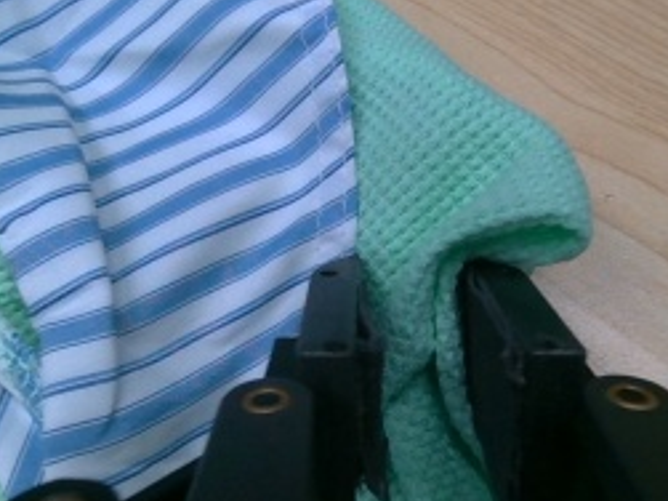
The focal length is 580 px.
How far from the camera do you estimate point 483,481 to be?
86mm

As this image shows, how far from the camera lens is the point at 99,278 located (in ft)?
0.296

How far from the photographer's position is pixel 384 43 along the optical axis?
0.108 m

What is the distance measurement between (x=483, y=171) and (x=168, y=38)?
0.230ft

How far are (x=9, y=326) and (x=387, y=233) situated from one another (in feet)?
0.204

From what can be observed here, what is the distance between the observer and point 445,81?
10.1 centimetres

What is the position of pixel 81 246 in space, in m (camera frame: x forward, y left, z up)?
(0.090, 0.038, 0.001)

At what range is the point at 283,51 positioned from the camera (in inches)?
4.18

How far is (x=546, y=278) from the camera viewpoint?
117 millimetres

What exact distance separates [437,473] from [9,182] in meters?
0.080

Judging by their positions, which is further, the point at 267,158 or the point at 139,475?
the point at 267,158

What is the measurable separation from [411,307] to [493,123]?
0.034m

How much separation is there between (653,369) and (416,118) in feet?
0.216

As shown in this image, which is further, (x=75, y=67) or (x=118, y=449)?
(x=75, y=67)

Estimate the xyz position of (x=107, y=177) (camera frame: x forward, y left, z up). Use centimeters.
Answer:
(10.3, 3.9, 1.3)

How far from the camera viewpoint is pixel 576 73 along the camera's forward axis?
13.7 centimetres

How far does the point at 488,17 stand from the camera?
0.481 ft

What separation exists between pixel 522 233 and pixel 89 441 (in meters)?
0.073

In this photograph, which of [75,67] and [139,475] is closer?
[139,475]

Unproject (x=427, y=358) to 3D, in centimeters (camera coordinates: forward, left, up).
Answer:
(9.2, -1.5, -1.7)

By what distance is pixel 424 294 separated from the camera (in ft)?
0.302
